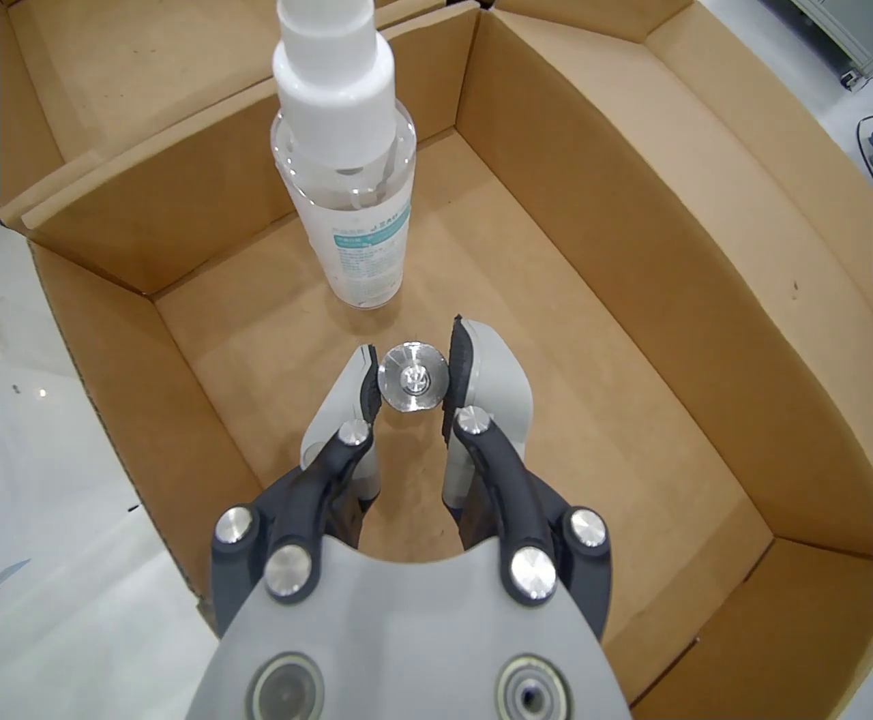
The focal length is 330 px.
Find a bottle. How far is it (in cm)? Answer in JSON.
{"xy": [348, 183], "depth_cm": 8.5}
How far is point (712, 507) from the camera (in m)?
0.17
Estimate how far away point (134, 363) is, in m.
0.12
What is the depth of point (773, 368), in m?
0.13
